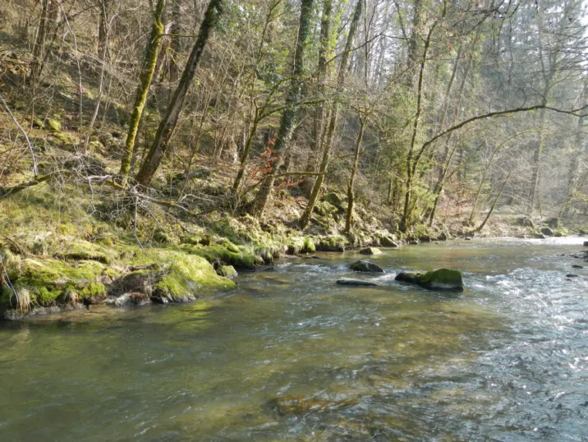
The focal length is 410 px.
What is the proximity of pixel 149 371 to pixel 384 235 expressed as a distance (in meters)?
15.5

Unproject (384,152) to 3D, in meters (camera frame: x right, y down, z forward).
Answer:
(4.67, -3.53, 20.80)

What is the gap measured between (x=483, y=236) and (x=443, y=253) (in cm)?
1178

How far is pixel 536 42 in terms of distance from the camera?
3947 millimetres

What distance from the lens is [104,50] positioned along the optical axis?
7.33 meters

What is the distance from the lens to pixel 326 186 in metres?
20.3

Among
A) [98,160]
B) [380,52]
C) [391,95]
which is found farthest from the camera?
[380,52]

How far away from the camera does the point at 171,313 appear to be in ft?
22.2

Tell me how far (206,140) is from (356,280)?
10716 mm

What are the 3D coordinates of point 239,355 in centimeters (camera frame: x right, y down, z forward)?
(-69, 170, 511)

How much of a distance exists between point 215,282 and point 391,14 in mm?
19899

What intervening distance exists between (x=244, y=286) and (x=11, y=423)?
5.58m

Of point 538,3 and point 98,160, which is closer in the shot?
point 538,3

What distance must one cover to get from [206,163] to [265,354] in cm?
1042

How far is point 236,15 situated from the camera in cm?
1111

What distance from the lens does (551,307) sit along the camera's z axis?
7836mm

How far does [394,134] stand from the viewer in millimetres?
19516

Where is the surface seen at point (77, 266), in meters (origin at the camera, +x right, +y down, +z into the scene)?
(-3.81, 0.80, 7.14)

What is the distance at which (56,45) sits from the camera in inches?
532

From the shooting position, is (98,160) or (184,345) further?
(98,160)

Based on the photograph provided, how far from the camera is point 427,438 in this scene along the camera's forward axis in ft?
11.4

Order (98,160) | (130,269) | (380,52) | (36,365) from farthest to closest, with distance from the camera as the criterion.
(380,52) > (98,160) > (130,269) > (36,365)

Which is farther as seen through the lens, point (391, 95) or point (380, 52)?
point (380, 52)
